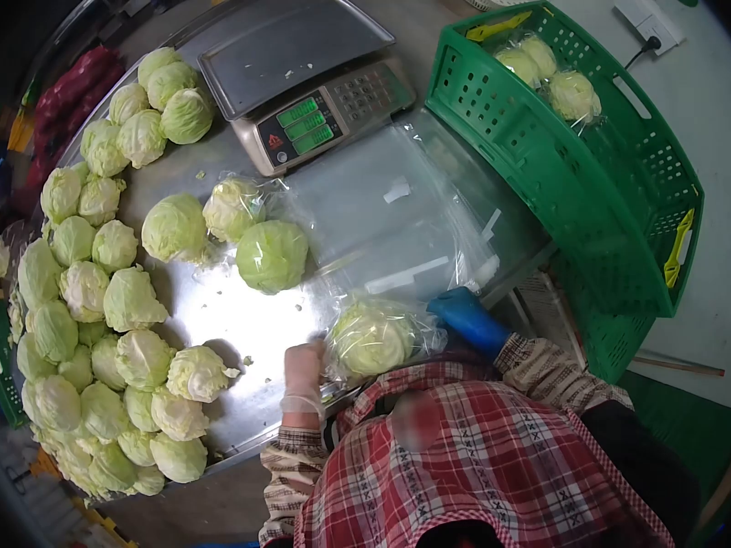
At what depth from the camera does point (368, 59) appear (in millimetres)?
419

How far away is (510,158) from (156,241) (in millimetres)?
629

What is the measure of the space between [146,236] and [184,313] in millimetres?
190

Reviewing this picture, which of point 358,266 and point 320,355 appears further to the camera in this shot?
point 358,266

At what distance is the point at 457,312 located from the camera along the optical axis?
0.392 meters

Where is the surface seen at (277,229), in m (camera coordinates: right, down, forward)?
(-0.132, -0.067, 0.404)

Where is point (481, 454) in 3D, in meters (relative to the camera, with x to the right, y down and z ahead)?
(0.091, 0.144, 0.176)

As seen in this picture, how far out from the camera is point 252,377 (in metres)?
0.502

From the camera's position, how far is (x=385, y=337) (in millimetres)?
381

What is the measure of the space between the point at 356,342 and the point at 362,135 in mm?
369

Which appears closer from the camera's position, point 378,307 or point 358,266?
point 378,307

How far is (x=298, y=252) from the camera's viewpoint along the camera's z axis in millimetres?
428

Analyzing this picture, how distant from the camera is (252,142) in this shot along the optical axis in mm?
432

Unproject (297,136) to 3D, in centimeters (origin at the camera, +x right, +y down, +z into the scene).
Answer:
(-12.1, -24.4, 44.6)

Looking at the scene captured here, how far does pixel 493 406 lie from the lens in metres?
0.211

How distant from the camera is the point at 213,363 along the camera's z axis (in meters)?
0.435

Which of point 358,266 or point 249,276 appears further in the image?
point 358,266

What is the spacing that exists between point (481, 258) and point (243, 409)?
0.564 meters

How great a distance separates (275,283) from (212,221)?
0.478ft

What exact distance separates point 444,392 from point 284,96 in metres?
0.507

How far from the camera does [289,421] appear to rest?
1.130 feet
